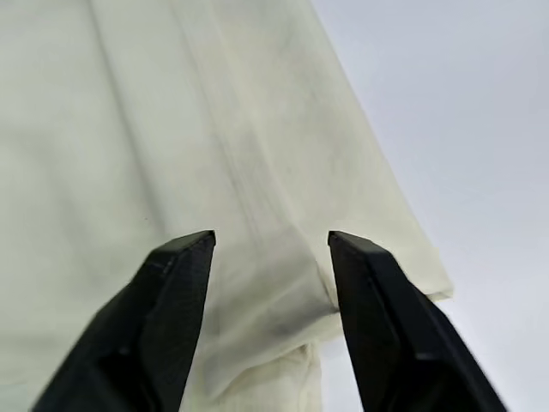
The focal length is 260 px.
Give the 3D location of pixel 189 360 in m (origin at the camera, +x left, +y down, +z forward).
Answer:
(0.023, 0.038, 0.071)

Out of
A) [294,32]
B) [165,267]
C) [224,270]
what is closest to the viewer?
[165,267]

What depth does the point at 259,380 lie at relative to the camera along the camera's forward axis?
3.81 inches

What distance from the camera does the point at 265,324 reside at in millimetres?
101

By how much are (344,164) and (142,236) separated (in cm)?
10.3

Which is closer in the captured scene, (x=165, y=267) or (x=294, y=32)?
(x=165, y=267)

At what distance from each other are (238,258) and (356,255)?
0.058 metres

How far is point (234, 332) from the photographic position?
10.2cm

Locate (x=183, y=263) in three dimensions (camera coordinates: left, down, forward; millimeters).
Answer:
(25, 12, 71)

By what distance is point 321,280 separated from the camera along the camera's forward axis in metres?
0.107

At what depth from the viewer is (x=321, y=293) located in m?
0.104

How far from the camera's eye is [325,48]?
0.148m

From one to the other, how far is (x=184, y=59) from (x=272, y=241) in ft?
0.382

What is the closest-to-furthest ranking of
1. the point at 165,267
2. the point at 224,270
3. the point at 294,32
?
the point at 165,267, the point at 224,270, the point at 294,32

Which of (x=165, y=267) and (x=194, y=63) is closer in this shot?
(x=165, y=267)

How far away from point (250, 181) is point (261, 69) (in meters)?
0.068

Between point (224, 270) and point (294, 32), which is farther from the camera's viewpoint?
point (294, 32)

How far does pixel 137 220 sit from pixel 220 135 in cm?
5.8

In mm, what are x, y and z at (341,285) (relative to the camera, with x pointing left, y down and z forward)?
(-21, 21, 82)

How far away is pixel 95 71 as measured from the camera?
0.481 ft

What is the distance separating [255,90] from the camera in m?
0.142

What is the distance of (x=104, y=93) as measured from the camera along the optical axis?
5.61 inches

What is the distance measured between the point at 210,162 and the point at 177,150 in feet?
0.061
